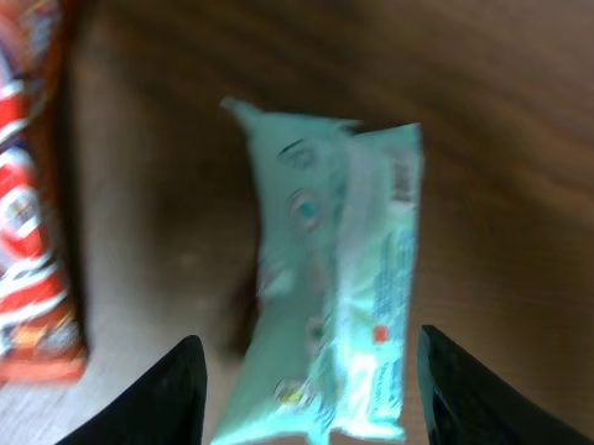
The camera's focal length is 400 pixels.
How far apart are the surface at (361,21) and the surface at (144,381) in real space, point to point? approx. 0.157 m
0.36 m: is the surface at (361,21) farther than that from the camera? no
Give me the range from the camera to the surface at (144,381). approx. 0.073 m
